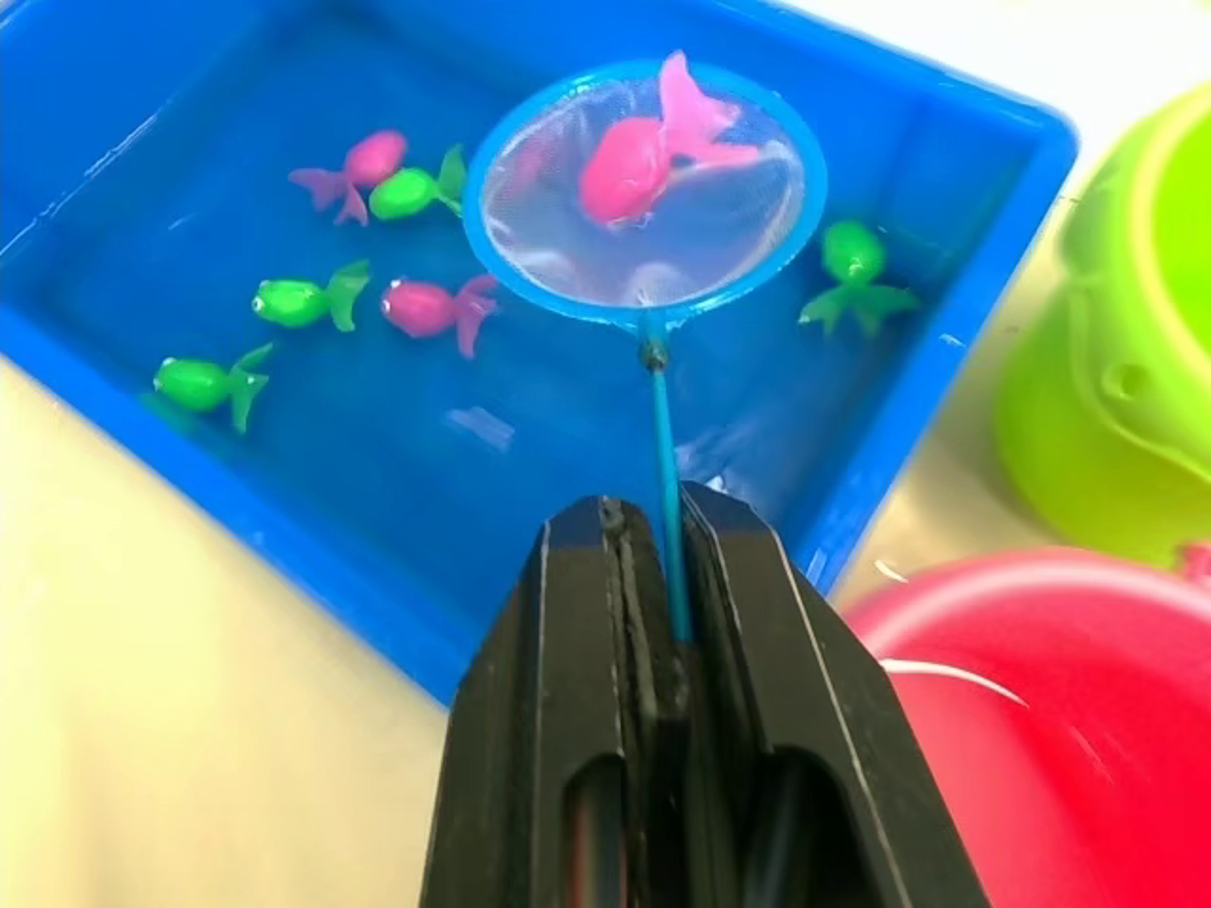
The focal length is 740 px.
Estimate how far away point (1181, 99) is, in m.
0.15
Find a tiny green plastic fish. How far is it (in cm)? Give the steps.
Position in the image: (292, 303)
Opposite edges: (262, 315), (358, 294)
Size in the image = √((358 - 262)² + (315 - 294)²) = 98 px
Real size ≈ 3.1 cm
Depth = focal length · real size / size in the image = 740 · 3.1 / 98 = 23.4 cm
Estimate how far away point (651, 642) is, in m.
0.07
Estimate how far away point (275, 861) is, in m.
0.20
